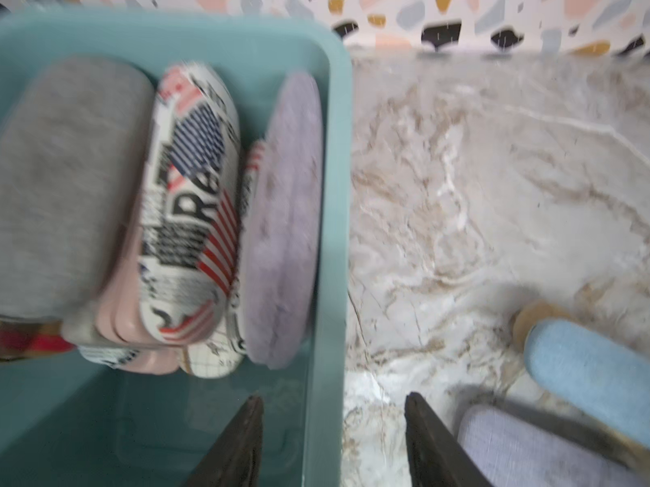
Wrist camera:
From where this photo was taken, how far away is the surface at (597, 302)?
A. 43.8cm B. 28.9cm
B
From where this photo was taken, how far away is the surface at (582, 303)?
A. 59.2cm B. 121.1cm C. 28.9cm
C
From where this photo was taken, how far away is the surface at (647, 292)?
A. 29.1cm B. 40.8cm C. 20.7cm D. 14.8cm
A
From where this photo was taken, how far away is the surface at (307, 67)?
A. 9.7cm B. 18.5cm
B
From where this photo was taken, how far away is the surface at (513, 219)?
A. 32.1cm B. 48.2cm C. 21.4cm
A
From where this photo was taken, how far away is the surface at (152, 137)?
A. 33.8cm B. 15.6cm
B
